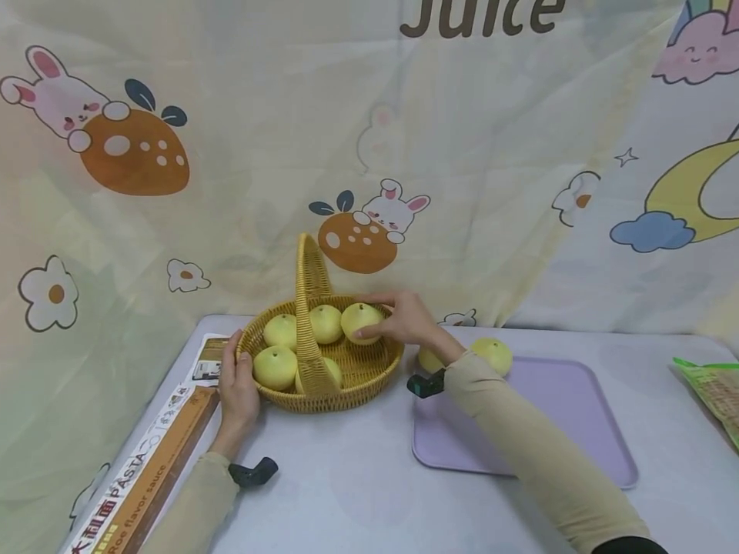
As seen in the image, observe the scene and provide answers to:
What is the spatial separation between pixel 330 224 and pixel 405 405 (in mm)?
342

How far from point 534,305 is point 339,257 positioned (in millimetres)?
375

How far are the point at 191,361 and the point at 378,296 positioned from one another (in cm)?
36.2

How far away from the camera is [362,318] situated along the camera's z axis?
568mm

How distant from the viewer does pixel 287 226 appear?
1.868 ft

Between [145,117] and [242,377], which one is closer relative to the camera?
[145,117]

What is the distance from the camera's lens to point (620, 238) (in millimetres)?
554

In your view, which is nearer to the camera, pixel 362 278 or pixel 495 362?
pixel 495 362

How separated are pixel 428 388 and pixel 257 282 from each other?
371 mm

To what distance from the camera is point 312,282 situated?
0.653 meters

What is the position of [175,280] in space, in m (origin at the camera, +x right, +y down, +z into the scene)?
(-0.345, 0.007, 0.631)

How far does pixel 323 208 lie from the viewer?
54.6 cm

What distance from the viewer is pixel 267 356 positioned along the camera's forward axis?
544 millimetres

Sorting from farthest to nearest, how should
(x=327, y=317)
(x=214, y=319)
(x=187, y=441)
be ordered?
(x=214, y=319) → (x=327, y=317) → (x=187, y=441)

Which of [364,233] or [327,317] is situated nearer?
[364,233]

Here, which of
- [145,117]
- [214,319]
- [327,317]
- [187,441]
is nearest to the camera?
[145,117]

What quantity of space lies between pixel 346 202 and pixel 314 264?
0.156 m

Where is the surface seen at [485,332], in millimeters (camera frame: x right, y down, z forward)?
(221, 118, 691)

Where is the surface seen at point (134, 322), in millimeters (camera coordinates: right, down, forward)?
(-351, 75, 530)

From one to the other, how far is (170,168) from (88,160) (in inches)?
3.62

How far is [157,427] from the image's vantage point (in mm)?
515

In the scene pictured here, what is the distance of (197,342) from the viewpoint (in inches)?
25.99

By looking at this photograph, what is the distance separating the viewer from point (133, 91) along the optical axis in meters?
0.415
